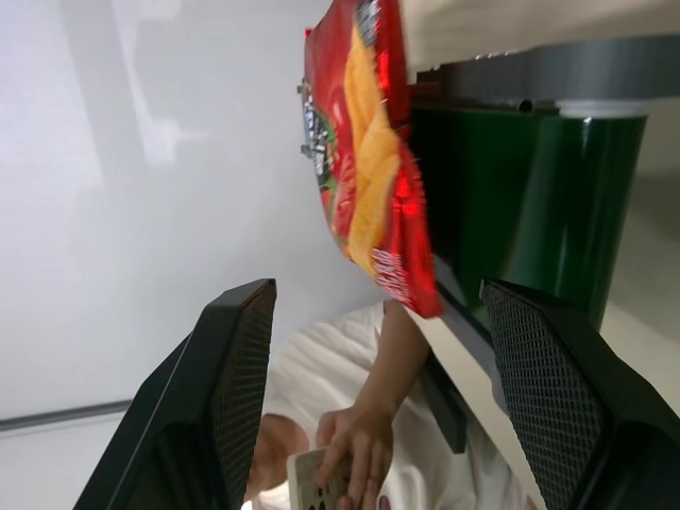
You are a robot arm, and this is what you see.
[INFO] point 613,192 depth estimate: 3.9 inches
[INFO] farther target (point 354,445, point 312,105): Point 354,445
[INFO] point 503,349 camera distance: 3.7 inches
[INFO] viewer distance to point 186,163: 31.6 inches
